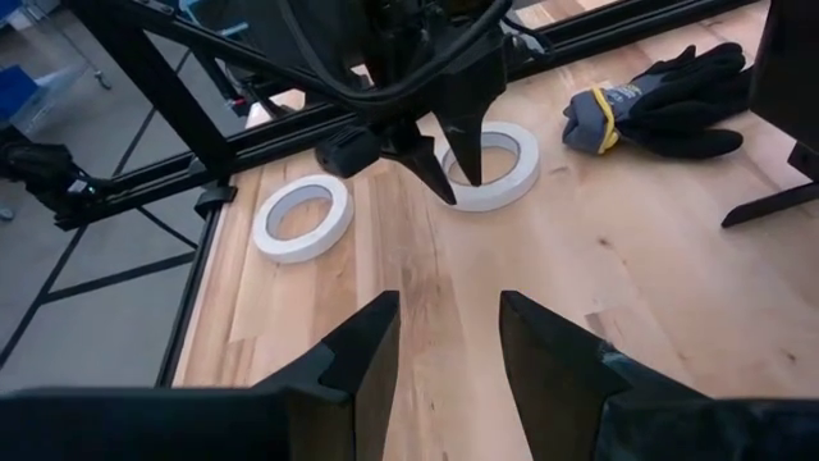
**Question:** what is distance of the white tape roll near 320,186 to the camera
In centimetres, please. Answer in JSON.
**Answer:** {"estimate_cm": 47.2}

**Question:** The white tape roll near 320,186, left or right of the fingertips, and how much? In centimetres, please. Answer in JSON. Use signs: + is left.
**Answer:** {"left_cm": 11.5}

